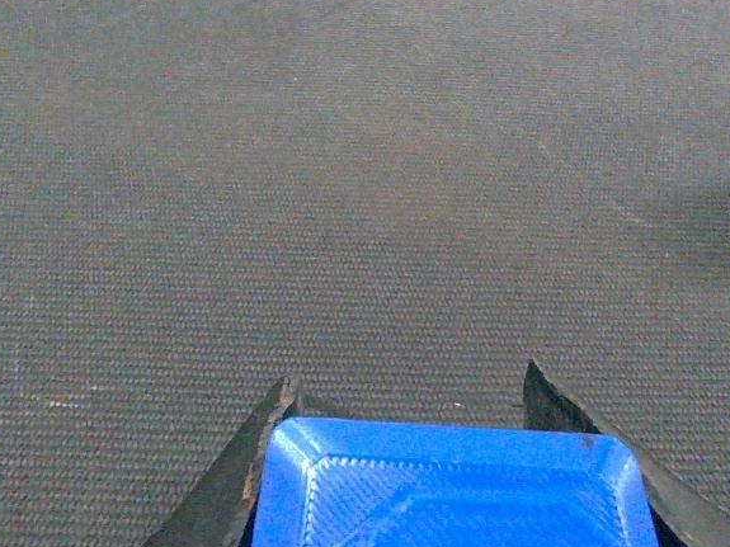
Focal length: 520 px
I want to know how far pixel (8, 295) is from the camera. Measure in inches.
Approx. 5.9 in.
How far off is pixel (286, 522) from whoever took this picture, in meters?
Approx. 0.062 m.
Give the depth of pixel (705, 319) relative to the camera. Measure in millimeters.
Approx. 151 mm.
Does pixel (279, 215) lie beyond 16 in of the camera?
No.
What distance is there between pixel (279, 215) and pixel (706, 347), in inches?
Approx. 5.3 in.
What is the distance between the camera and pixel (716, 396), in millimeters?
Approx. 137 mm.
